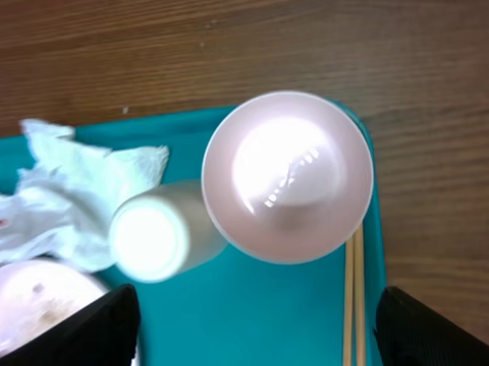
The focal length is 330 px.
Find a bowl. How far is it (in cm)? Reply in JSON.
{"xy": [287, 173], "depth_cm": 27.4}
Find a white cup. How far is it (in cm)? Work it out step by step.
Location: (165, 238)
Endpoints: (113, 253), (207, 213)
Size in pixels = √((207 − 113)² + (253 − 213)²) = 102 px
Physical size ≈ 6.6 cm
Depth = focal length × physical size / size in pixels = 330 × 6.6 / 102 = 21.4 cm
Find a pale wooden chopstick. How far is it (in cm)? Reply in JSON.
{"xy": [360, 310], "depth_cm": 27.1}
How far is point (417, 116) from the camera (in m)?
0.26
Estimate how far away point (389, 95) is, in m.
0.26
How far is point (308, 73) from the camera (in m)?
0.27
